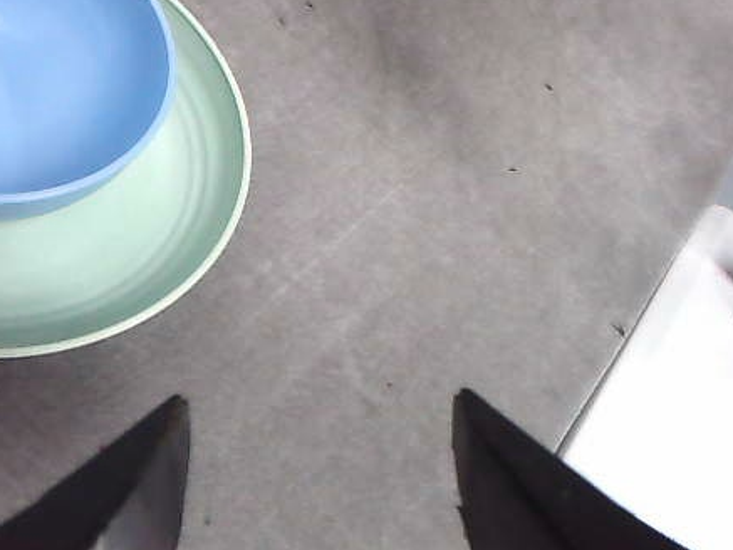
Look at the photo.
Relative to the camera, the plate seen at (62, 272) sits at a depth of 28.1 cm.
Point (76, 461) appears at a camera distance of 27.5 cm.
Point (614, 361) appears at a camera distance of 41.9 cm.
